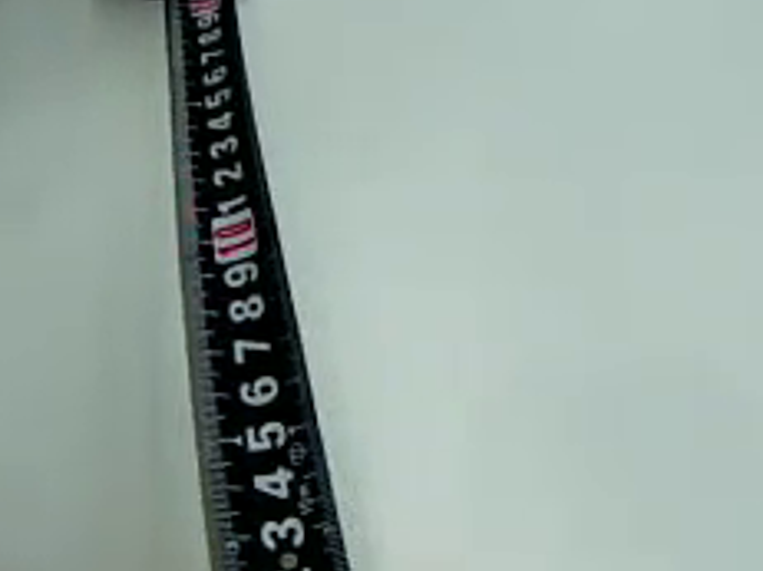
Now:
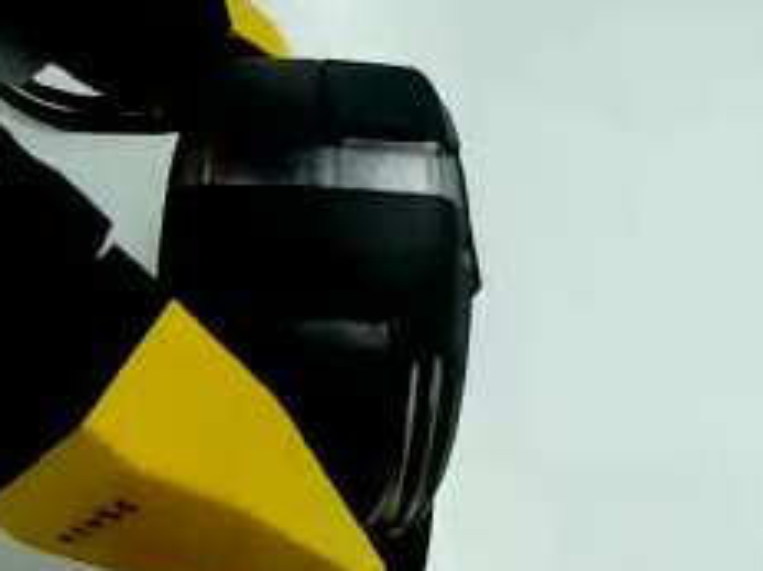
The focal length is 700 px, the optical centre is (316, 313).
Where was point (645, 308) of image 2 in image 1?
out of view
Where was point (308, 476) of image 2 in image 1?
out of view
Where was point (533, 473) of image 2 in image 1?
out of view
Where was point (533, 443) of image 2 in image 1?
out of view
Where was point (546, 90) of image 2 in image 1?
out of view
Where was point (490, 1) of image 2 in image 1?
out of view
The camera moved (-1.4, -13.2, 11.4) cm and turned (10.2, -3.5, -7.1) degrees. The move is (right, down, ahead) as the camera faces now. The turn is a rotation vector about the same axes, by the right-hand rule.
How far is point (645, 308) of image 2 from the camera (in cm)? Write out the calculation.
Match in image 1: out of view, so can't triangulate
Depth by eye ≈ 18.8 cm
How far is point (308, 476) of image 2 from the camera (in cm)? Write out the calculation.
Match in image 1: out of view, so can't triangulate
Depth by eye ≈ 7.8 cm
